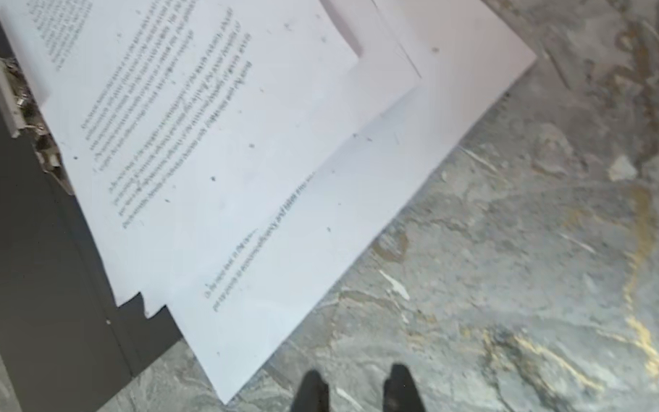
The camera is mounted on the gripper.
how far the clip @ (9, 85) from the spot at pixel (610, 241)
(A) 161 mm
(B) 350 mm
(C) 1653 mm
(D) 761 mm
B
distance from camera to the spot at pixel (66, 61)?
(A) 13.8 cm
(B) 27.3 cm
B
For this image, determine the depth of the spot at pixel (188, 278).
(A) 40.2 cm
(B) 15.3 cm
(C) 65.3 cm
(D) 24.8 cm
D
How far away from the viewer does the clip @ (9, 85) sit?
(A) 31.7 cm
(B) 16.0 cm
A
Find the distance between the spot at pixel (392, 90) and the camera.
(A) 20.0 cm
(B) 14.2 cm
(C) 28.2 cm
B
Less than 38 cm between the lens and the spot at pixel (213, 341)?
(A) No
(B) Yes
B
